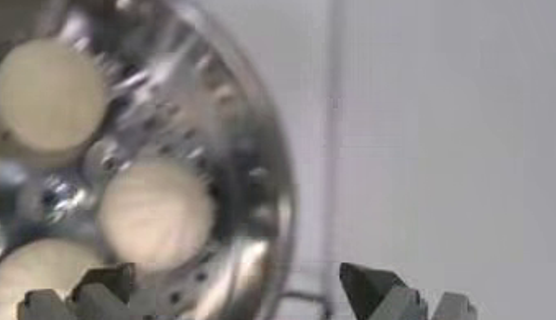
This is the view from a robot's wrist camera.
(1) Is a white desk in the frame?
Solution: yes
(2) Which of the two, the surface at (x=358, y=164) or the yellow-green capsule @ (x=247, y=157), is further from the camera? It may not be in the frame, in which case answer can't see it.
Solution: can't see it
